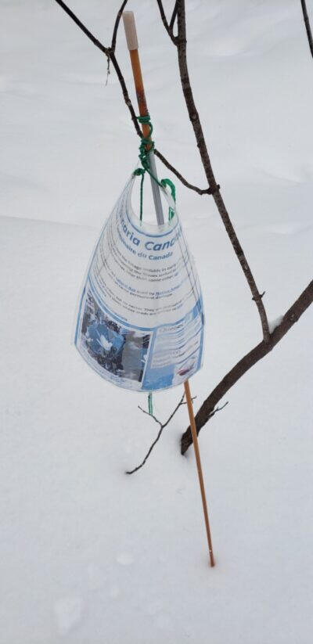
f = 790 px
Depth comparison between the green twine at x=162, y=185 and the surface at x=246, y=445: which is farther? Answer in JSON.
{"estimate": "surface at x=246, y=445"}
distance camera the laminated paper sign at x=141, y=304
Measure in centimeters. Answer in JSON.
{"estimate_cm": 94.1}
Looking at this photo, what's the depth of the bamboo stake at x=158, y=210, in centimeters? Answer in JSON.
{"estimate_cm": 92.6}
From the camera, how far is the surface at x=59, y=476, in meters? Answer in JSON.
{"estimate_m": 1.181}
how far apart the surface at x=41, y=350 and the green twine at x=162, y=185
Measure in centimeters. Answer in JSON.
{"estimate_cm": 54.5}
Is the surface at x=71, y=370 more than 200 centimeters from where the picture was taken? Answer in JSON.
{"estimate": false}
